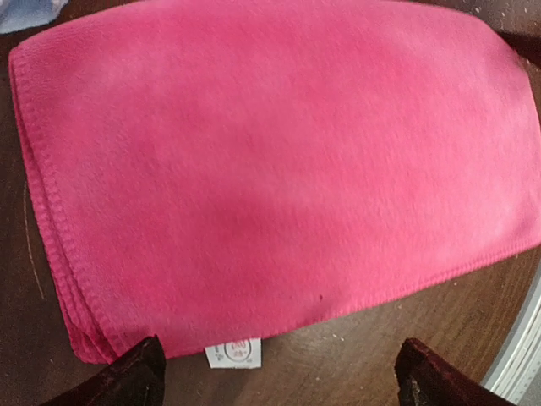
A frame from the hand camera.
<question>From the camera's view, is the small white tag at pixel (239, 354) to the right of my hand? Write 1 for yes and 0 for no.</question>
<answer>0</answer>
<question>To avoid the magenta towel at pixel (254, 168), does the gripper go right or left?</question>
<answer>Right</answer>
<question>moving the gripper 4 cm forward: do the fingertips end up past the small white tag at pixel (239, 354)? Write 1 for yes and 0 for no.</question>
<answer>1</answer>
<question>Down or up in the picture: which way must the magenta towel at pixel (254, 168) go to end up at the small white tag at pixel (239, 354)?</question>
<answer>Down</answer>
